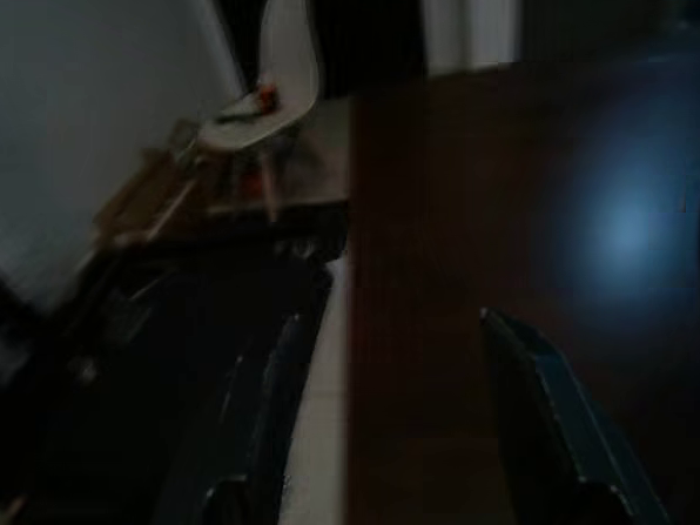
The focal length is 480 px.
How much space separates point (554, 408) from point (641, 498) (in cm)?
1.6

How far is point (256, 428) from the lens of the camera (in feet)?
0.240

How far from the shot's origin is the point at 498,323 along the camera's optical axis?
10.3 centimetres

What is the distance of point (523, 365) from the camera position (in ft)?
0.286

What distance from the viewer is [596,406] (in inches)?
3.00

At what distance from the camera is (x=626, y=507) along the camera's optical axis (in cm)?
6.2

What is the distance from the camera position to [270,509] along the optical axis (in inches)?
2.89

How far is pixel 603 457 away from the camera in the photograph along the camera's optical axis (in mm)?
68

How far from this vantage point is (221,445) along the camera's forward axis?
0.069 meters

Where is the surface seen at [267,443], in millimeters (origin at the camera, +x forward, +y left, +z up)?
(74, 13, -28)

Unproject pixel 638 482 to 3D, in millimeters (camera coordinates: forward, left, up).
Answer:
(65, -40, -30)

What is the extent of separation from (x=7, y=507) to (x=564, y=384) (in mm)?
1150

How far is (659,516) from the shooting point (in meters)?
0.062

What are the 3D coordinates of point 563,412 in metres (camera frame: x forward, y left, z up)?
(0.075, -0.034, -0.024)
